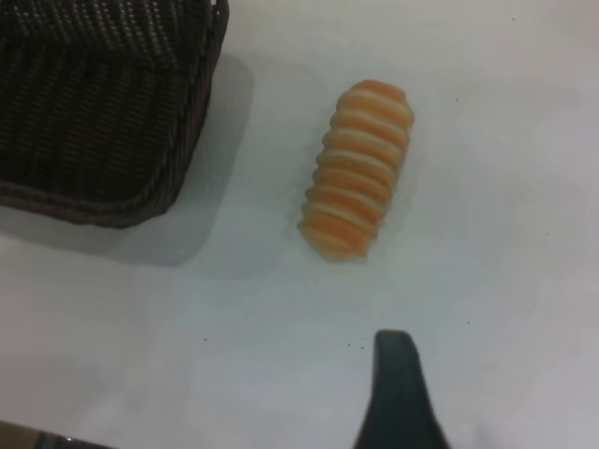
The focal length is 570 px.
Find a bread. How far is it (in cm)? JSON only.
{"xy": [357, 168], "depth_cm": 41.8}
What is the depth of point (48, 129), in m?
0.485
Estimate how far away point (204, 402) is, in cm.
40.9
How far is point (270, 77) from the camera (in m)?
0.502
